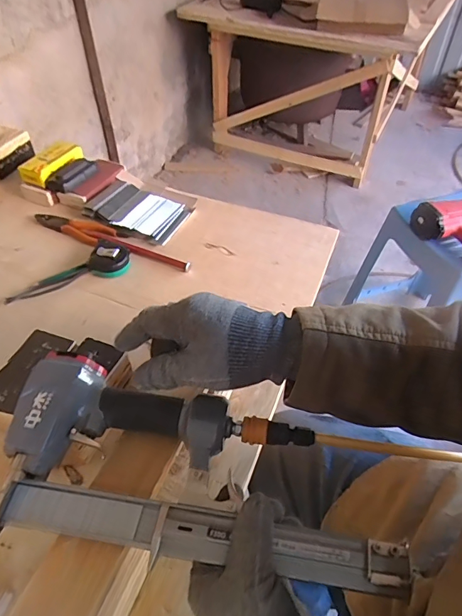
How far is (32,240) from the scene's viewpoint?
2.615 feet

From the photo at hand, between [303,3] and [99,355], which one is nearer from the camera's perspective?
[99,355]

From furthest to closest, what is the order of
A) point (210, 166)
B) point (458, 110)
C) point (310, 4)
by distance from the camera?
1. point (458, 110)
2. point (210, 166)
3. point (310, 4)

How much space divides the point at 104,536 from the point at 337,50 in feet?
5.693

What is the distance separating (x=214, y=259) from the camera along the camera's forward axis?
0.770 meters

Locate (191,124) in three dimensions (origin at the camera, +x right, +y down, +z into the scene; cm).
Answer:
(-19.3, -89.2, 211.2)

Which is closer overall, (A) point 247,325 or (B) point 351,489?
(A) point 247,325

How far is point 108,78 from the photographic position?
4.947 ft

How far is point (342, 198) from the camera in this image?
6.372 feet

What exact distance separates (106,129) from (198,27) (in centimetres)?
52.3

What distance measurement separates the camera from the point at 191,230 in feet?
2.707

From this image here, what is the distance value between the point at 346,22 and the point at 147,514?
160.6 centimetres

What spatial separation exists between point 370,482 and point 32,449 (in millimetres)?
391

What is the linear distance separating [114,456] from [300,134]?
2045 mm

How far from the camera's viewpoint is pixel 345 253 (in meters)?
1.681

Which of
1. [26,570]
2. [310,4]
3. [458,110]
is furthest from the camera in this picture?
[458,110]

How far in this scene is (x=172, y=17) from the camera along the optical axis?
1658 millimetres

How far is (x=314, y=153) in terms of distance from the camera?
2.013 metres

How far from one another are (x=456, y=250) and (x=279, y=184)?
110.8cm

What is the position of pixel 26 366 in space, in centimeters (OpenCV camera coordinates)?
(-24.1, 7.0, 49.8)

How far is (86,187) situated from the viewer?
33.80 inches

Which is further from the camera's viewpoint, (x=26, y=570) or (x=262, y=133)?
(x=262, y=133)

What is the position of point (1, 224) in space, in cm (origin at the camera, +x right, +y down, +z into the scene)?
(-44.5, -16.0, 83.4)
